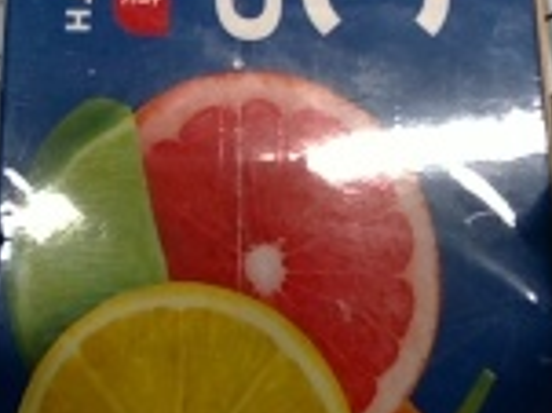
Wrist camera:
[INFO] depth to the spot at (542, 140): 0.080 meters
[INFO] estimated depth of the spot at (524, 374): 0.077 meters
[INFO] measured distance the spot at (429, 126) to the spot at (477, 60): 0.009 meters
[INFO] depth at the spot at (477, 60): 0.080 meters
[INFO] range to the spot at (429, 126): 0.078 meters
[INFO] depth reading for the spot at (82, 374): 0.071 meters
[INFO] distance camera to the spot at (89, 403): 0.071 meters
